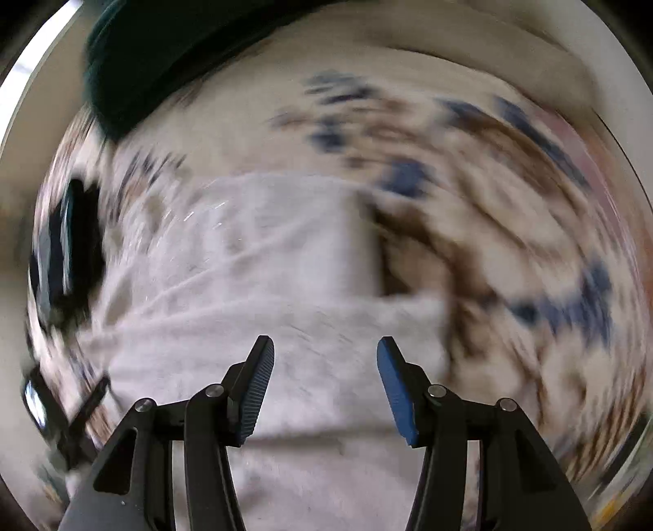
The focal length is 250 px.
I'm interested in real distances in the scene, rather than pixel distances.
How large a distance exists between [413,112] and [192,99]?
0.352 metres

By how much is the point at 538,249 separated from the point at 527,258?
1.7 cm

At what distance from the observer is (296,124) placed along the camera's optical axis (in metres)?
0.244

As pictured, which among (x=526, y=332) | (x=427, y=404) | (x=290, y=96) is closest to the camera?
(x=427, y=404)

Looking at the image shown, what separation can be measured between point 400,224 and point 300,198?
0.295 feet

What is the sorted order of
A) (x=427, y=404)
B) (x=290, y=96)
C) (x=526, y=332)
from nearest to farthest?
(x=427, y=404)
(x=526, y=332)
(x=290, y=96)

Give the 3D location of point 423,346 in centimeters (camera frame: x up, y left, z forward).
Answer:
(-5.5, -7.6, 17.8)

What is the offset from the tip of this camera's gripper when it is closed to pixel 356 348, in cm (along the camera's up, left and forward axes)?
(-1.6, -2.1, 4.5)

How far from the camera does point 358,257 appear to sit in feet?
0.577

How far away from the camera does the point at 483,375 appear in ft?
0.553

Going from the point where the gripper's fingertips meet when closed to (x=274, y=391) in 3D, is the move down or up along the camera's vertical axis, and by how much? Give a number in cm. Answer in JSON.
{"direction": "down", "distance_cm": 5.7}

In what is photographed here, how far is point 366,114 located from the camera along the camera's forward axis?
0.227m

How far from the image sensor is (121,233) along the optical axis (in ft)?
0.978

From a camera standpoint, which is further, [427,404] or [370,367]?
[370,367]

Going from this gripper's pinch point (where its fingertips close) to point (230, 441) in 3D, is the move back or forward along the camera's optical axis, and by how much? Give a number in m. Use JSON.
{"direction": "back", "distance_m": 0.068}

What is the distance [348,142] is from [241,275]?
16.6 centimetres

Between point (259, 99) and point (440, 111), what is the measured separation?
22.4 cm

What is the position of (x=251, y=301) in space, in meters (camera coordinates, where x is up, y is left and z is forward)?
(-0.021, 0.062, 0.204)

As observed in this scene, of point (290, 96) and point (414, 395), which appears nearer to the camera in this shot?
point (414, 395)

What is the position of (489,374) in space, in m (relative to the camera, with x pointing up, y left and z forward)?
(-0.083, -0.139, 0.167)

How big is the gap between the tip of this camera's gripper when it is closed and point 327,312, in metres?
0.050

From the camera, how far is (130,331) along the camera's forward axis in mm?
256

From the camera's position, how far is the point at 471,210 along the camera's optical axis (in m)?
0.193

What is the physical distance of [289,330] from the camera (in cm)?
18.5

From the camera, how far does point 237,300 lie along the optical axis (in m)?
0.209

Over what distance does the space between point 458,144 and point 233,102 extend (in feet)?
0.968
